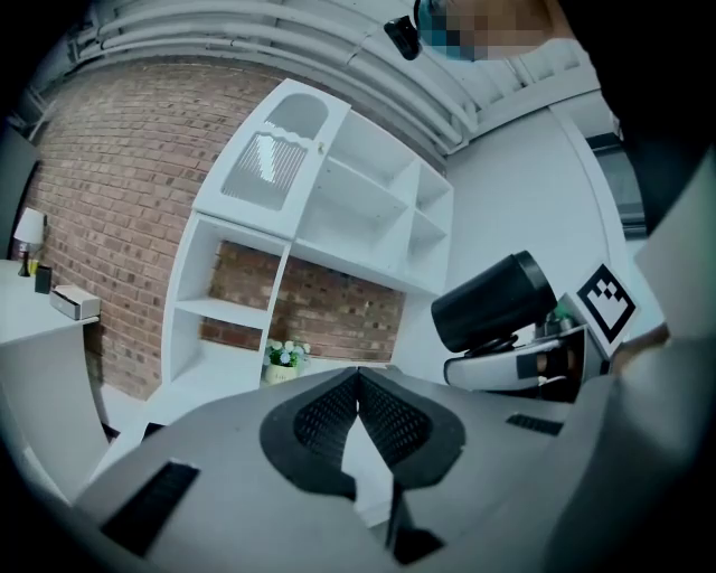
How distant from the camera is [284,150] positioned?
421mm

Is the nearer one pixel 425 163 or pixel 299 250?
pixel 299 250

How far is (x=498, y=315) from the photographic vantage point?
12.0cm

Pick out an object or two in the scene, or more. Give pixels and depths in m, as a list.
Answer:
- hair dryer (493, 302): 0.122 m

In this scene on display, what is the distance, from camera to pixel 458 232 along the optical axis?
3.701 feet

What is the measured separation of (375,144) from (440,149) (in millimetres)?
1061

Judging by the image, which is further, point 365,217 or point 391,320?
point 391,320

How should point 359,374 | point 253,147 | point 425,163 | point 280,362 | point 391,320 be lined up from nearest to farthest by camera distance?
point 359,374
point 253,147
point 280,362
point 425,163
point 391,320

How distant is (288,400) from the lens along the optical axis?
0.222 ft

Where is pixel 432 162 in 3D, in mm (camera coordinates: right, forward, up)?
(666, 1230, 1084)

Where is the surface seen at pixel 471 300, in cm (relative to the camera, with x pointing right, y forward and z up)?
(10.5, 13.8, -1.4)

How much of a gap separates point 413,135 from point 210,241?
1633 millimetres

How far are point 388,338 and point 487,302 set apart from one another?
0.948m

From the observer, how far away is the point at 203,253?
0.423 m

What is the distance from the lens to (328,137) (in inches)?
18.63

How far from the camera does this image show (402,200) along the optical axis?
0.650 meters

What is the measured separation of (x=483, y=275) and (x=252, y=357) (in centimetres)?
76.9

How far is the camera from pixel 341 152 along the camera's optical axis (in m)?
0.756
